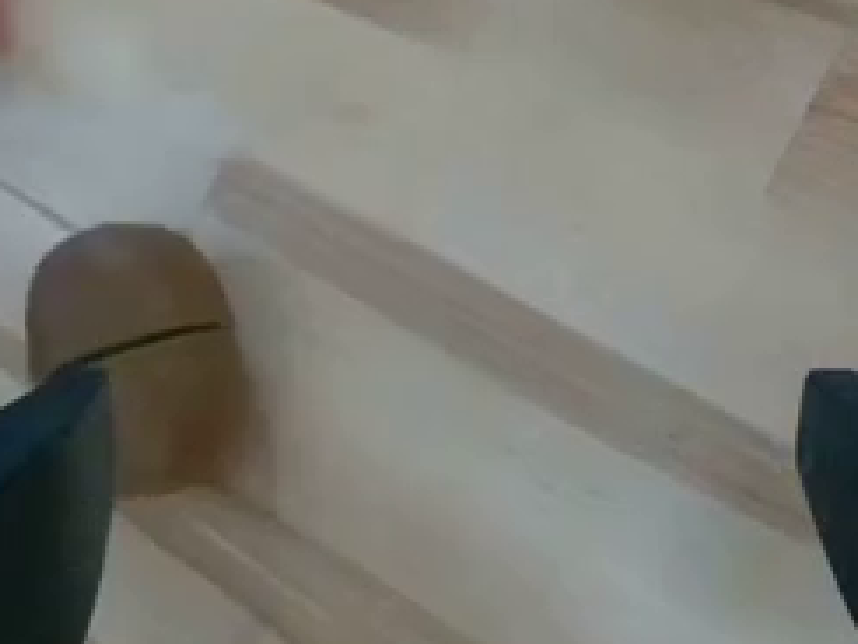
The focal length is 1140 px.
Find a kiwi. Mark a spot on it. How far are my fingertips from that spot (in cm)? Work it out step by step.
Where the fingertips would meet: pixel (494, 414), depth ~ 10.9 cm
Kiwi: pixel (138, 327), depth ~ 25.6 cm
Ahead = object depth - fingertip depth = 25.6 - 10.9 = 14.7 cm
Right of the fingertips ~ -6.6 cm
Down from the fingertips ~ 0.5 cm
Straight-line distance = sqrt(ahead**2 + right**2 + down**2) = sqrt(14.7**2 + (-6.6)**2 + 0.5**2) = 16.1 cm
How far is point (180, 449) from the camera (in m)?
0.258
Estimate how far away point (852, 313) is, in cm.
23.1
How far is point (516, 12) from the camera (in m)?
0.274
